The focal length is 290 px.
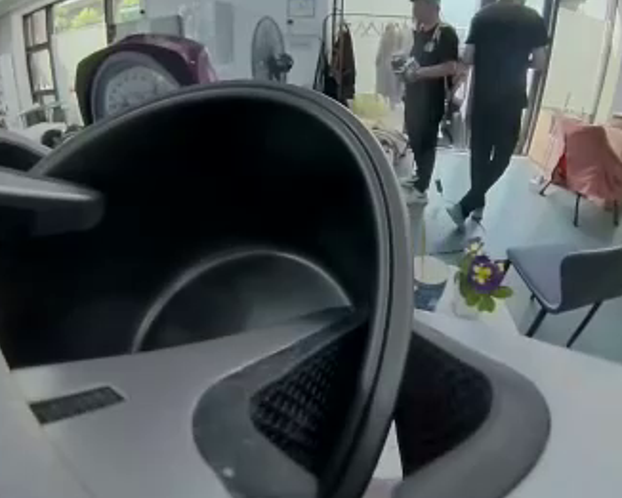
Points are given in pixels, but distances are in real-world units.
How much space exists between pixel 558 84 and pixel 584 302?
3.30 m

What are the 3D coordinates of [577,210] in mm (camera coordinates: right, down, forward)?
(2112, -183, 1704)

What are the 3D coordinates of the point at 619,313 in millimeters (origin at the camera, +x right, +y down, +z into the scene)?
(1637, 500, 1079)

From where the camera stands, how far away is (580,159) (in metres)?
1.52

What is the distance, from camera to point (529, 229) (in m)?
1.77

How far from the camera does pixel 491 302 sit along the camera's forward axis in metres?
0.43

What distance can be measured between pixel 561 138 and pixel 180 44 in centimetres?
266.0

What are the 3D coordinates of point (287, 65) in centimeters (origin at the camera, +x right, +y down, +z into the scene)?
(-26.8, -151.5, 215.0)

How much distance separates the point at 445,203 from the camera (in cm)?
218.1

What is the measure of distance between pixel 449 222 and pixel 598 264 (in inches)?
55.35

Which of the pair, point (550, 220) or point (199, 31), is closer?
point (550, 220)

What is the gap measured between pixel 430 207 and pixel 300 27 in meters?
2.24

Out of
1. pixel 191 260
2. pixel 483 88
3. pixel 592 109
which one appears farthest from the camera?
pixel 592 109

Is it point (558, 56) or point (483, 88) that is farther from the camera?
point (558, 56)

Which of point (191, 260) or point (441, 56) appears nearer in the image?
point (191, 260)

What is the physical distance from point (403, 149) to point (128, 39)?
9.348 feet

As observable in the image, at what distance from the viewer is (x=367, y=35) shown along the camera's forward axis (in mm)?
2467

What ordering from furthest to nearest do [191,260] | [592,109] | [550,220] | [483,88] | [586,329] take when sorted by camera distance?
1. [592,109]
2. [550,220]
3. [483,88]
4. [586,329]
5. [191,260]

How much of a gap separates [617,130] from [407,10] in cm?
248.4

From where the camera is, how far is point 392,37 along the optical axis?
2.21 metres

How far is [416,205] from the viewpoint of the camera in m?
2.08

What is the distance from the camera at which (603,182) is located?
1.47m

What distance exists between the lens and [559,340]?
1.10m
